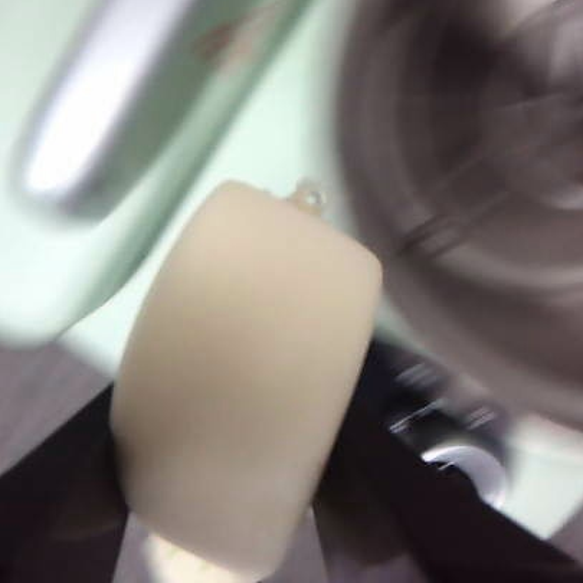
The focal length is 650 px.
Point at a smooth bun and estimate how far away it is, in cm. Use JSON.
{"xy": [242, 412], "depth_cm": 8.4}
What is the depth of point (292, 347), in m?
0.09
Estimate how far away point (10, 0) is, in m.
0.19
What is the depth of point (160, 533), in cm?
9.3
